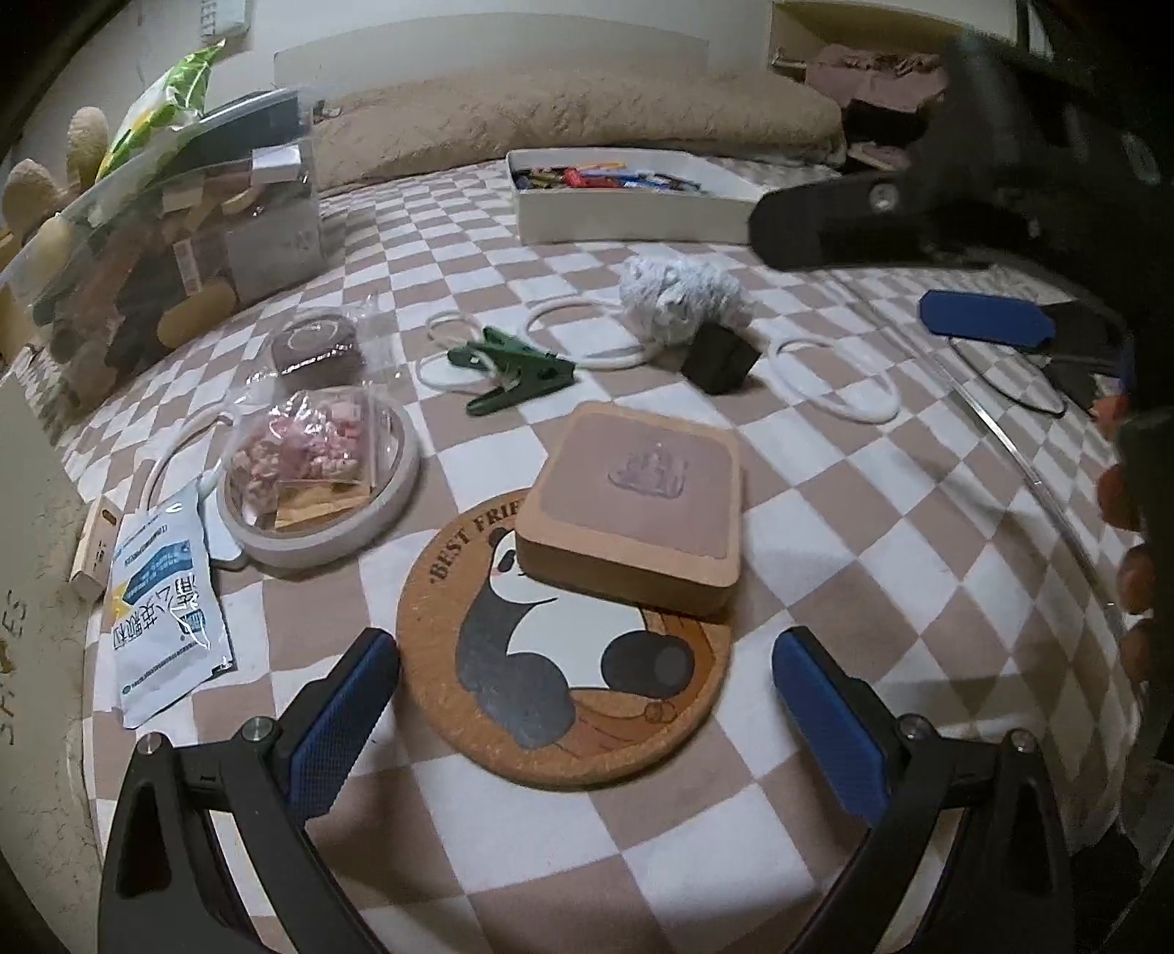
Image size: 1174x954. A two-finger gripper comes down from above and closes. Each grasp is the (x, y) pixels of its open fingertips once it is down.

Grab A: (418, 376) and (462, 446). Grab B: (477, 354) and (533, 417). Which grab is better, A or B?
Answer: B

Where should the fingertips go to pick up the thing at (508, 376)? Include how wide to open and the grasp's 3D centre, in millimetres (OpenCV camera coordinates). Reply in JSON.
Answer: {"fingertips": [[440, 400], [604, 356]], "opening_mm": 78, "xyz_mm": [-25, -57, 193]}

